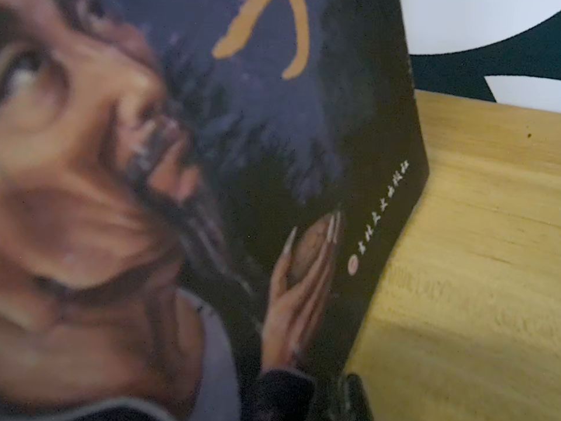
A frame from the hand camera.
- The leaning portrait book at (54, 119) vs the surface at (297, 33): is the first one farther from the camera? Write 1 for yes and 0 for no.
= 0
- What's the range from the camera to the surface at (247, 413)? In m, please. Number only.
= 0.085
- What's the camera's distance to the surface at (337, 295)? In m, please. Number only.
= 0.107
- Find the depth of the surface at (189, 223). In m, please. Number only.
= 0.071
- please estimate depth for the surface at (526, 395)
In m, please. Number only.
= 0.096
- Tell me the distance between the camera and the surface at (326, 166). In m, please. Number only.
= 0.096
- camera to the surface at (494, 25) distance pls
In m, please. Number only.
= 0.220
